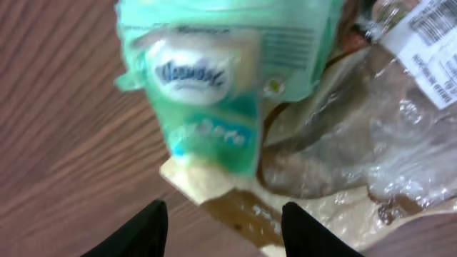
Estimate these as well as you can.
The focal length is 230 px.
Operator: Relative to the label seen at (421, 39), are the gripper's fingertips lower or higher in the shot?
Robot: lower
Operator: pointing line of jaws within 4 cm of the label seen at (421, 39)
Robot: no
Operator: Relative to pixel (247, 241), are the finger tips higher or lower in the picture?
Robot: higher
